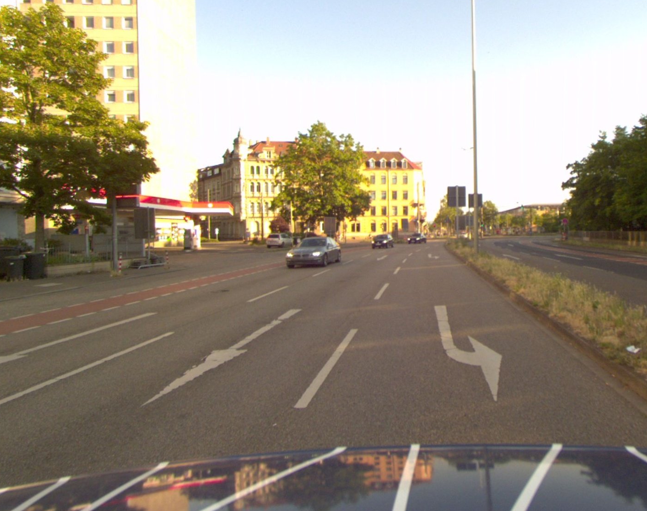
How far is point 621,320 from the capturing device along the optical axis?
4988 millimetres

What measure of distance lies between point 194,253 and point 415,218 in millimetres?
43737

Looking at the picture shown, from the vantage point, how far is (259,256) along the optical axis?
3474cm

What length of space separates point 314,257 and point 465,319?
13.1m

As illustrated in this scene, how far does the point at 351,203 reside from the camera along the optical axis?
179 feet

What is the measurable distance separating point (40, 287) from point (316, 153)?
4154cm

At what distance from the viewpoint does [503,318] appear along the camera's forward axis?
7.34 metres

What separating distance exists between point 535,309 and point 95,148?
61.6 ft

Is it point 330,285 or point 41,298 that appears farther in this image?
point 41,298

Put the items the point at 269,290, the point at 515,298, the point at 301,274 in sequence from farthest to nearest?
the point at 301,274, the point at 269,290, the point at 515,298

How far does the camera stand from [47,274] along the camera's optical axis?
19632 millimetres

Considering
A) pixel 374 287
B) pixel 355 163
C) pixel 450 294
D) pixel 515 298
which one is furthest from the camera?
pixel 355 163

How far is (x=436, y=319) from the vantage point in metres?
7.69

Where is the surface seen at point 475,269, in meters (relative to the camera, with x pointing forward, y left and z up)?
(15.01, -5.81, -0.56)

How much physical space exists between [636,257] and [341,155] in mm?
38951

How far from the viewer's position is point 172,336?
315 inches

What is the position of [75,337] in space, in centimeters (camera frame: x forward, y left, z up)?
(863, 414, -141)

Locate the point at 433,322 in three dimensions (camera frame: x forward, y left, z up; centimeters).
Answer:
(743, -206, -123)

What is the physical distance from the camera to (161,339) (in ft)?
25.7

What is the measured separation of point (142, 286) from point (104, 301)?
356 centimetres

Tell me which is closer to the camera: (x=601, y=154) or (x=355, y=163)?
(x=601, y=154)

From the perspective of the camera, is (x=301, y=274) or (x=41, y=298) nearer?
(x=41, y=298)

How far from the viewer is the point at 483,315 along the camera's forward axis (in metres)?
7.73
